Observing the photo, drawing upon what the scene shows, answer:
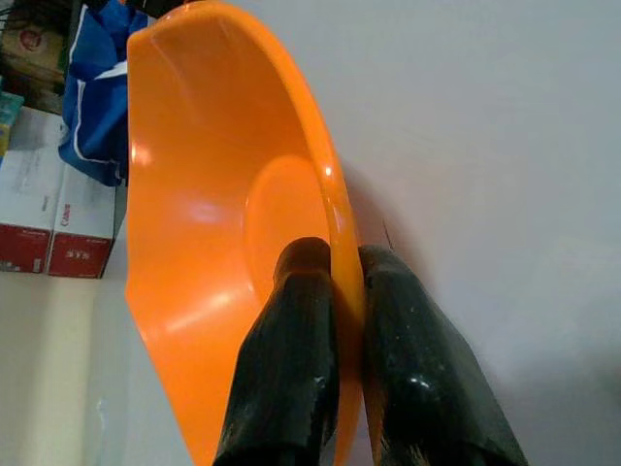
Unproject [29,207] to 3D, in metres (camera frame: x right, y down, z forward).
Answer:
(-0.515, -0.039, 0.720)

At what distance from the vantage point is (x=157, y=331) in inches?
8.78

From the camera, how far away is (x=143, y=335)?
22.2 cm

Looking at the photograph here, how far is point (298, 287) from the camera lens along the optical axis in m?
0.068

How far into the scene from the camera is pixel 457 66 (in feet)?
0.394

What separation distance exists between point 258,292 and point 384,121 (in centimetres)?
11.2

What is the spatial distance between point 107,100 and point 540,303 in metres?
0.620

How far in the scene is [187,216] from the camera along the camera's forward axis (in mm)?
219

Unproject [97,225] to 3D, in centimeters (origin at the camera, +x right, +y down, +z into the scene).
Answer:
(-41.6, -0.6, 76.7)

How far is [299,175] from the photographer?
0.164 meters

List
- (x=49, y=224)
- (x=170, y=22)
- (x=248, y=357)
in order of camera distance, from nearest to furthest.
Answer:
(x=248, y=357) < (x=170, y=22) < (x=49, y=224)

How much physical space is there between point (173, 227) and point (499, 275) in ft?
0.575

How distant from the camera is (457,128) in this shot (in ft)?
0.385

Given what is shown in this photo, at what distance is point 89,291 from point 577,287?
3.028 ft

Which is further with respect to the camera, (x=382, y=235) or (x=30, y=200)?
(x=30, y=200)

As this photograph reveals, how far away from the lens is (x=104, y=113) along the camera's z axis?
1.879 ft

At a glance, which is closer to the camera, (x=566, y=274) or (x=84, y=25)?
(x=566, y=274)

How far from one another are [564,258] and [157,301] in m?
0.203

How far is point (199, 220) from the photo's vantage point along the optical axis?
21.9 centimetres

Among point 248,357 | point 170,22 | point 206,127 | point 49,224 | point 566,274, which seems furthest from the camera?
point 49,224

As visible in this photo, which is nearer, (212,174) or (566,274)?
(566,274)

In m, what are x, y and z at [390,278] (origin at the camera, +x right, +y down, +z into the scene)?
(0.014, 0.009, 0.071)
